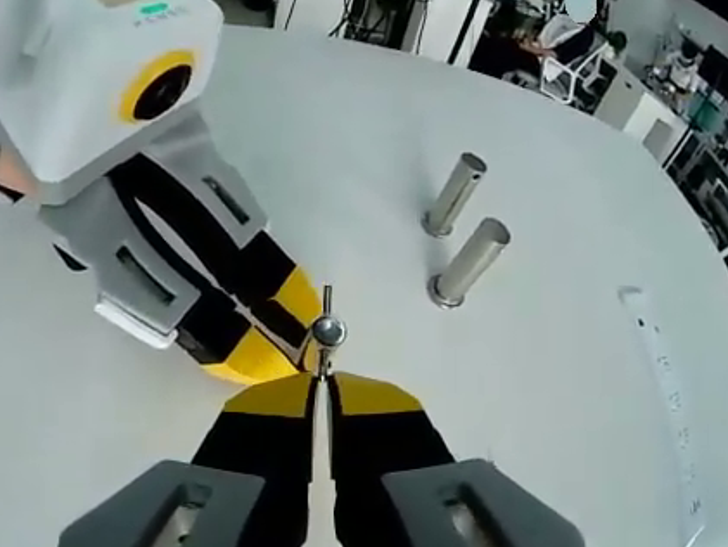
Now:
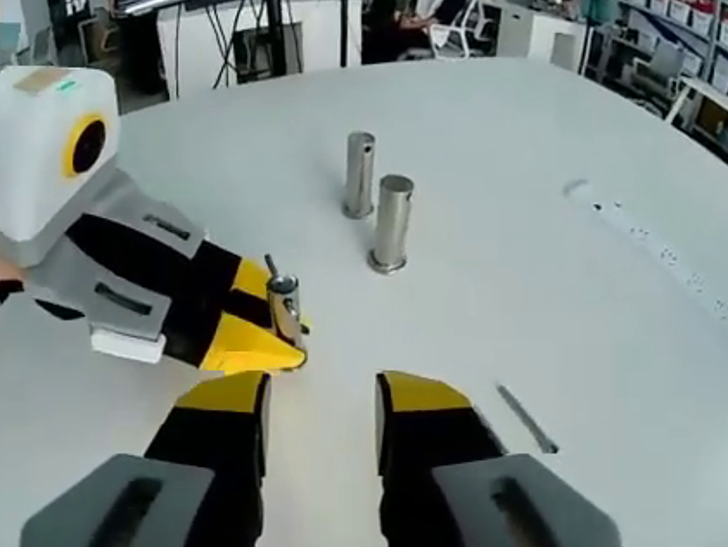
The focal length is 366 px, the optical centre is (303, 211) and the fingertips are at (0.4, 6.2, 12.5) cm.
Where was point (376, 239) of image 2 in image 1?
[446, 269]
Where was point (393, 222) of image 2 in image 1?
[473, 264]
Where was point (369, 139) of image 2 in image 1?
[481, 167]
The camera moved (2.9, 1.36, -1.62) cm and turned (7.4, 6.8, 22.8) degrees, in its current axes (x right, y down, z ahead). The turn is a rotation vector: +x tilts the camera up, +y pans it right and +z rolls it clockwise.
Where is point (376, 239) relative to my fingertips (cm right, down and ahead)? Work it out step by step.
Match in image 1: (446, 269)
Lens distortion: too large to triangulate
Estimated depth ≈ 23.2 cm
Right of the camera = (x − centre x) × depth / focal length = (376 − 303) × 23.2 / 366 = 4.6 cm
Down from the camera = (y − centre y) × depth / focal length = (239 − 211) × 23.2 / 366 = 1.8 cm
Offset = (right, down, depth) − fingertips = (4.6, 1.8, 23.2) − (0.4, 6.2, 12.5) = (4.2, -4.4, 10.7) cm
Is that point where the fingertips would close? no
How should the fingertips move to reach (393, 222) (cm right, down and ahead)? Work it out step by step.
Match in image 1: (473, 264)
Lens distortion: too large to triangulate
Estimated depth ≈ 21.4 cm
Right of the camera = (x − centre x) × depth / focal length = (393 − 303) × 21.4 / 366 = 5.3 cm
Down from the camera = (y − centre y) × depth / focal length = (222 − 211) × 21.4 / 366 = 0.6 cm
Offset = (right, down, depth) − fingertips = (5.3, 0.6, 21.4) − (0.4, 6.2, 12.5) = (4.9, -5.6, 8.9) cm
Is that point where the fingertips would close? no
